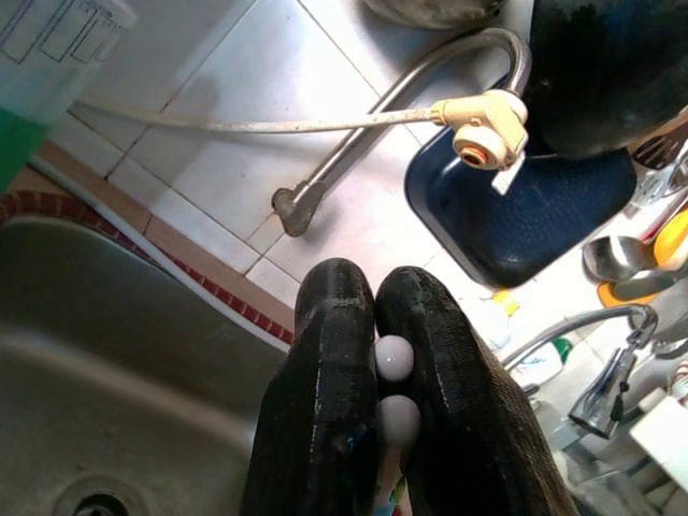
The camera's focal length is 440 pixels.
<question>The spot at (77,404) or the spot at (518,156), which one's closer?</question>
<answer>spot at (518,156)</answer>
<question>Depth to the spot at (525,373), please. In cm, please. Digits only.</question>
<answer>70.4</answer>
<question>The spot at (503,302) and the spot at (385,105): which one is nearer to the camera?</question>
<answer>spot at (385,105)</answer>
